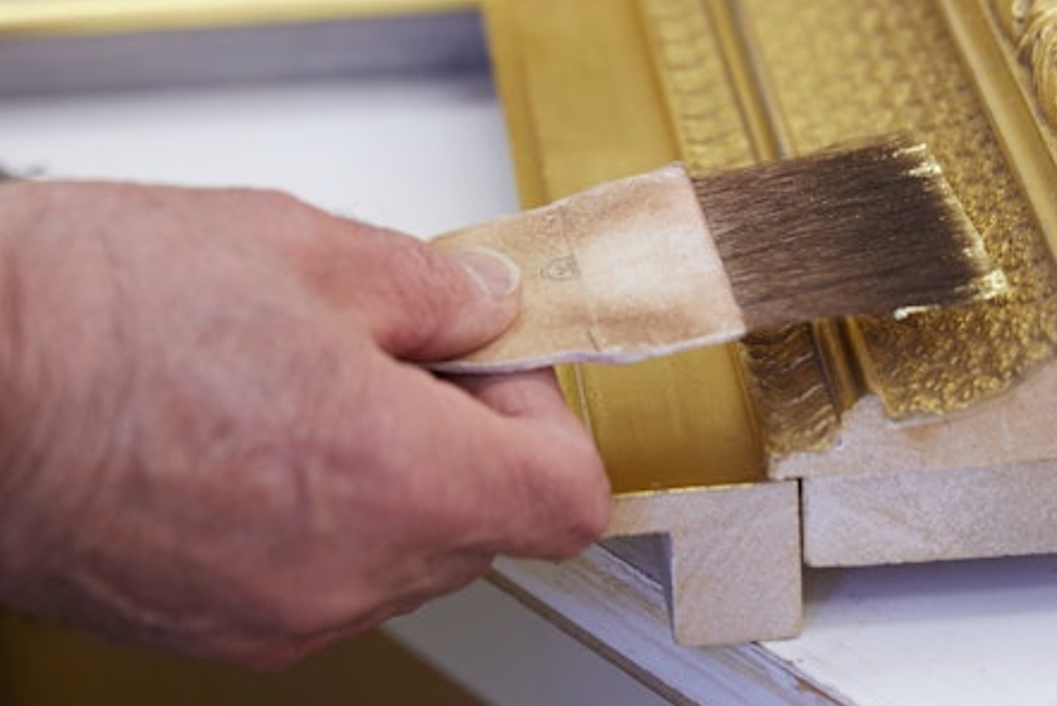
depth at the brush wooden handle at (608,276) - 623 millimetres
